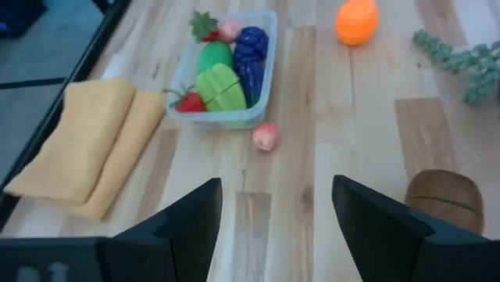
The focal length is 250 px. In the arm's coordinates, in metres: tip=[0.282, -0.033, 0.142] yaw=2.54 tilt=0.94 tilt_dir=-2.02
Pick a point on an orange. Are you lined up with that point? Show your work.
Orange: pixel (358, 12)
Where the gripper would land, going straight down: (297, 252)
Gap right in the image ≈ 0.102 m
Gap up in the image ≈ 0.257 m
Image right, in the arm's axes = (cos(yaw), sin(yaw)) = (cos(2.54), sin(2.54)) = (-0.824, 0.566)
Image up, in the arm's axes = (-sin(yaw), cos(yaw)) = (-0.566, -0.824)
Move = gap right · image right + gap up · image up = 0.102 · (-0.824, 0.566) + 0.257 · (-0.566, -0.824) = (-0.230, -0.154) m
Target = tip + move = (0.282, -0.033) + (-0.230, -0.154) = (0.052, -0.187) m
Distance to move = √((-0.230)² + (-0.154)²) = 0.277 m
Lined up (within 0.02 m)? 0.277 ≥ 0.02, so no
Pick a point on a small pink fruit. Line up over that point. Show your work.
Small pink fruit: pixel (266, 134)
Where the gripper would land, going straight down: (297, 252)
Gap right in the image ≈ -0.020 m
Gap up in the image ≈ 0.118 m
Image right, in the arm's axes = (cos(yaw), sin(yaw)) = (cos(2.54), sin(2.54)) = (-0.824, 0.566)
Image up, in the arm's axes = (-sin(yaw), cos(yaw)) = (-0.566, -0.824)
Move = gap right · image right + gap up · image up = -0.020 · (-0.824, 0.566) + 0.118 · (-0.566, -0.824) = (-0.050, -0.109) m
Target = tip + move = (0.282, -0.033) + (-0.050, -0.109) = (0.232, -0.142) m
Distance to move = √((-0.050)² + (-0.109)²) = 0.120 m
Lined up before the move (within 0.02 m)? 0.120 ≥ 0.02, so no
